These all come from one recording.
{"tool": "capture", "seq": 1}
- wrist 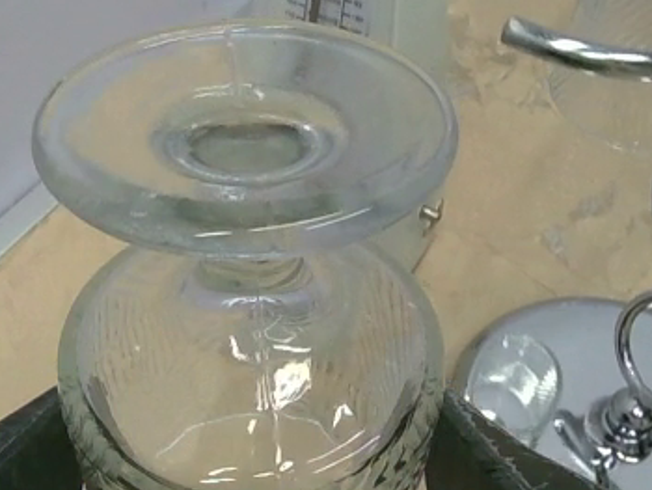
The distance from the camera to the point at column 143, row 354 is 10.9 centimeters.
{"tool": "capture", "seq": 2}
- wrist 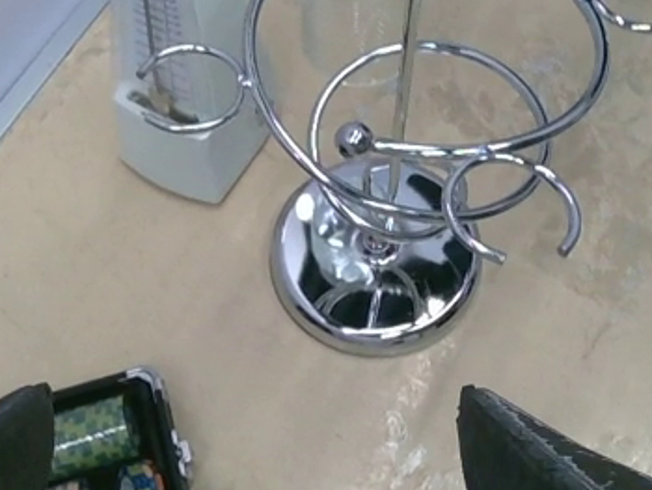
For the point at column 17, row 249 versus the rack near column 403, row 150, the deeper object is the point at column 17, row 249.
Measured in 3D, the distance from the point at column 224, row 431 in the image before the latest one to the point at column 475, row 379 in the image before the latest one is 23.2 centimeters.
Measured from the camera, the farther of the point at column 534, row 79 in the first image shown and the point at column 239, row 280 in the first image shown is the point at column 534, row 79 in the first image shown.
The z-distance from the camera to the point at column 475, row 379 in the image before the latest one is 32.1 centimeters.
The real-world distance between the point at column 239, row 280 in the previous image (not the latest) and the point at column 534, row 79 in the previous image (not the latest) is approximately 43.3 centimeters.
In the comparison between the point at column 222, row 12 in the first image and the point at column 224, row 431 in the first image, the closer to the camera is the point at column 224, row 431 in the first image.
